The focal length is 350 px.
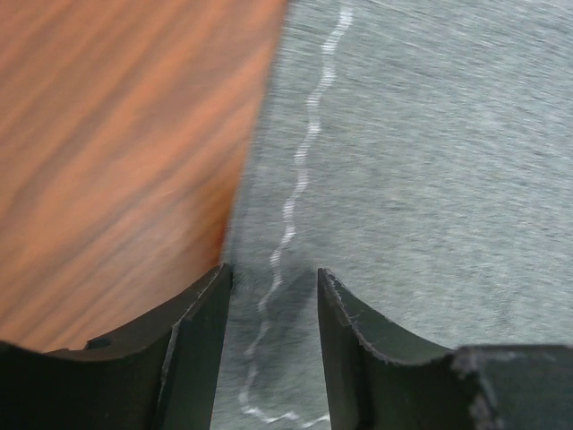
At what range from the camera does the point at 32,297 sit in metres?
0.15

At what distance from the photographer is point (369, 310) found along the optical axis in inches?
3.83

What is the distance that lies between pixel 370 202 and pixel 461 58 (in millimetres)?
76

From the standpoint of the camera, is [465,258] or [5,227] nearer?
[5,227]

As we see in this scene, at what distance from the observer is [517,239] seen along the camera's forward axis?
166mm

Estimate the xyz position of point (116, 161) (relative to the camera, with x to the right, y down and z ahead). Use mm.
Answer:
(-73, -23, 143)

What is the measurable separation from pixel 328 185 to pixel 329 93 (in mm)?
39

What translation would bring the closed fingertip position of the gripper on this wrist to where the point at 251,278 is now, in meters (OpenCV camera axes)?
(-0.010, 0.002, 0.005)

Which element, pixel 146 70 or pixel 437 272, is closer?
pixel 146 70

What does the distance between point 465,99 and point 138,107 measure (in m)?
0.14

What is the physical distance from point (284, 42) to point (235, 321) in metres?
0.12

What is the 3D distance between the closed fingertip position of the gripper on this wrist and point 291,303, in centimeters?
1.8

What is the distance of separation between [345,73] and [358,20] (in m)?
0.02

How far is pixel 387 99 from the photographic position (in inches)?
5.98

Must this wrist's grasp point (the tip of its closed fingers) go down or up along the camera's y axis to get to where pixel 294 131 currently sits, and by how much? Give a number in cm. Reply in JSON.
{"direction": "up", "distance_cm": 6.1}

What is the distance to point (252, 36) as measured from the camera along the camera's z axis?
0.473 feet

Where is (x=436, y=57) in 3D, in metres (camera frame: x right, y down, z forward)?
(0.063, -0.070, 0.152)

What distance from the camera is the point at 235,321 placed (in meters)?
0.15

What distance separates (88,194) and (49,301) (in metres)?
0.05

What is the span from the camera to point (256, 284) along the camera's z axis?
0.15 meters

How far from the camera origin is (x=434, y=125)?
0.510ft

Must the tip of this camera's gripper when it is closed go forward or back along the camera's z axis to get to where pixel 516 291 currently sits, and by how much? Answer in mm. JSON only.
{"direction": "forward", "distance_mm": 21}

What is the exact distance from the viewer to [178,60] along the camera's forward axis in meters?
0.14

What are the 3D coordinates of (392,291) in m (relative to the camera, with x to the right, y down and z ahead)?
(0.046, 0.034, 0.161)
